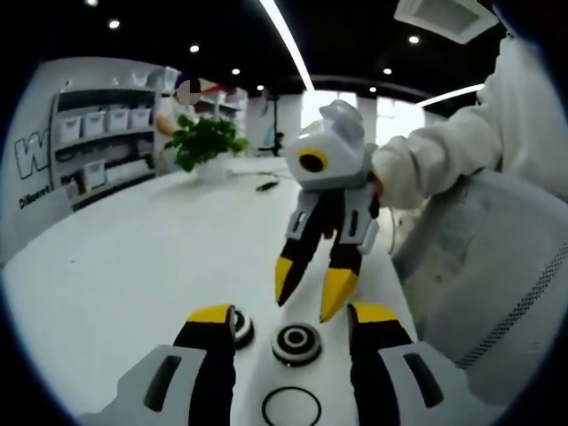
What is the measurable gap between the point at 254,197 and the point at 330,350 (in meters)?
0.483

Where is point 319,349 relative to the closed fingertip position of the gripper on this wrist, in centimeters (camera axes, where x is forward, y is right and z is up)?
(1.9, 2.4, -5.6)

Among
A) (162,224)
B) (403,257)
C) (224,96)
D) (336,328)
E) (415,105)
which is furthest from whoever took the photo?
(415,105)

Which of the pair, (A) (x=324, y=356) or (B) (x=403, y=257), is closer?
(A) (x=324, y=356)

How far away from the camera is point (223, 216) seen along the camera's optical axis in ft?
1.391

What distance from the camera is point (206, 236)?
1.092ft

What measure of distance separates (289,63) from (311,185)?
177.74 inches

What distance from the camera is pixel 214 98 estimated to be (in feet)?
9.192

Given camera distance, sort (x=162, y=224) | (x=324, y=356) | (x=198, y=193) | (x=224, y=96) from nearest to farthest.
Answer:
(x=324, y=356), (x=162, y=224), (x=198, y=193), (x=224, y=96)

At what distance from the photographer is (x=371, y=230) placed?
15.3 centimetres

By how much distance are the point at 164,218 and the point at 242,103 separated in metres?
4.619

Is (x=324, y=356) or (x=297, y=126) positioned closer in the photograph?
(x=324, y=356)

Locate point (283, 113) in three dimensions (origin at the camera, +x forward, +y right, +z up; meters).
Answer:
(4.450, -0.130, 2.779)

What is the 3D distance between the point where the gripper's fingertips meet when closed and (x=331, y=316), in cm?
4.4

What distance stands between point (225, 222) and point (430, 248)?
0.390 metres

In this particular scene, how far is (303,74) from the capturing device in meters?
3.222

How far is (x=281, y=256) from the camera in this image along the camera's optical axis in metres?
0.192

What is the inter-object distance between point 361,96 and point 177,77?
437.1 cm

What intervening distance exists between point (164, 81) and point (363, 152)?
2836 millimetres

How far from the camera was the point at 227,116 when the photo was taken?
355.6 cm

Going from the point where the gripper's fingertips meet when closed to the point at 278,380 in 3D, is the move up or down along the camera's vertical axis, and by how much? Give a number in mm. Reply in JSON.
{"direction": "down", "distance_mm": 74}

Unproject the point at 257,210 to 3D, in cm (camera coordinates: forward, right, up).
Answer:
(46.0, -7.5, 1.8)

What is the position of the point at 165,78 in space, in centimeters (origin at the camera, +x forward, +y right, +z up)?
(158.1, -163.7, 186.0)

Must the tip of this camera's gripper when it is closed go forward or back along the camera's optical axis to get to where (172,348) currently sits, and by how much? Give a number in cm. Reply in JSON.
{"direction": "back", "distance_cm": 6.3}

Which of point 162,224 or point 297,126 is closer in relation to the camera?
point 162,224

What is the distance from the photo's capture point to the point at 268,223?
0.393 meters

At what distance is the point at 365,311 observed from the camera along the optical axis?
0.286 feet
